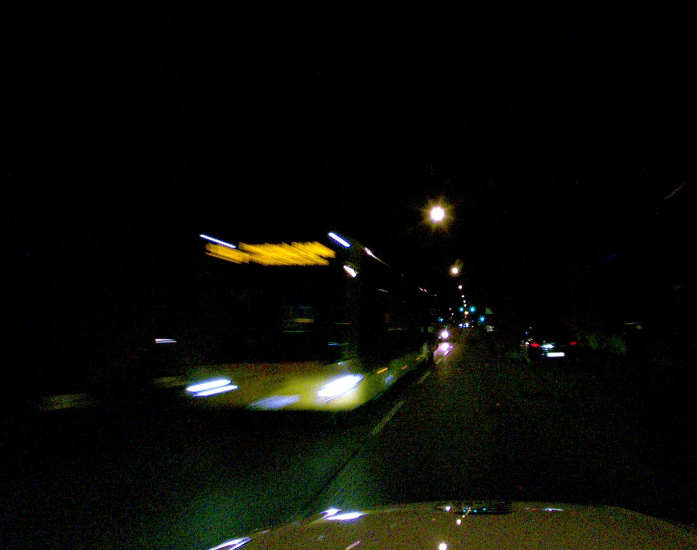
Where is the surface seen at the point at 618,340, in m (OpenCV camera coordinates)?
(10.51, 2.43, 16.74)

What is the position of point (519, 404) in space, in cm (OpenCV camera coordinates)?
(321, 241, 845)

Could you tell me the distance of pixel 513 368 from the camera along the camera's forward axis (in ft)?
50.2

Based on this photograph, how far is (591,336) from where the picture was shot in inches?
819

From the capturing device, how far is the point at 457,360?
64.3 feet

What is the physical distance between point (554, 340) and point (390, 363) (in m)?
6.86

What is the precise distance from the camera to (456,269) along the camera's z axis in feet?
191

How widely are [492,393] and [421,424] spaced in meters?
3.54

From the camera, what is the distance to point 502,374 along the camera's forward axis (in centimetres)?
1356

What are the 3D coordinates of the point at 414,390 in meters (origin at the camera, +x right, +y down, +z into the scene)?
(1.55, 2.65, 10.99)

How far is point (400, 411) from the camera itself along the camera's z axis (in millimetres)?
8300

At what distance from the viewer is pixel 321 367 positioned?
7.96 metres

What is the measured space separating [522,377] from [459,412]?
542 centimetres

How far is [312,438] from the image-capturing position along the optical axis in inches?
269

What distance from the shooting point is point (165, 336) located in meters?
15.0
